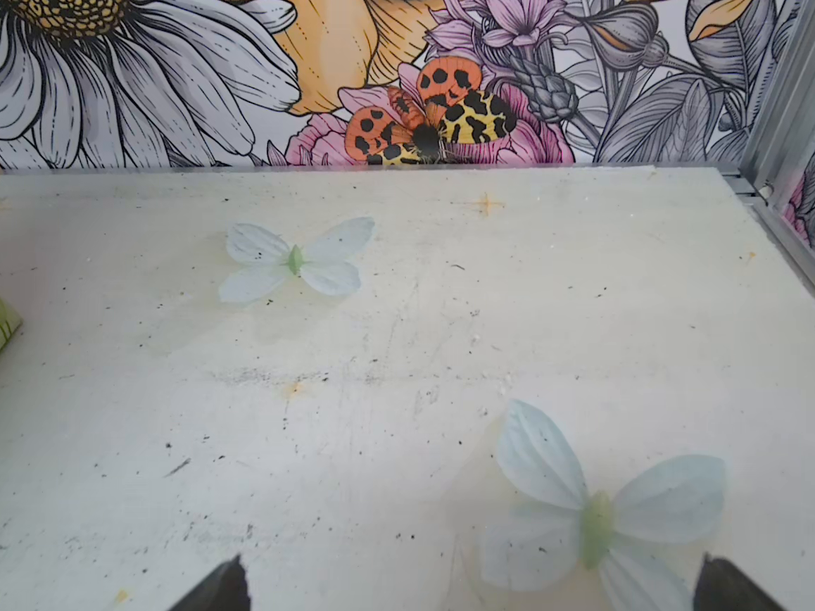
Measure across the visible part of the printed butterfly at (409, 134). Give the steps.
Actual size ≈ 12.2 cm
Endpoints: (367, 161), (481, 90)
Size in the image = √((481 − 367)² + (161 − 90)²) = 134 px
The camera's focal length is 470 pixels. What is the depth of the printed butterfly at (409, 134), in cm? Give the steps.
Depth = focal length × actual size ÷ size in the image = 470 × 12.2 ÷ 134 = 42.8 cm
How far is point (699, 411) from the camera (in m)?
0.238
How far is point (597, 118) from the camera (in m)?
0.424
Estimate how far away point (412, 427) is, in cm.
23.1
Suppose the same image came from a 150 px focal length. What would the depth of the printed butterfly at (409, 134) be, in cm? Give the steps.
Depth = focal length × actual size ÷ size in the image = 150 × 12.2 ÷ 134 = 13.7 cm
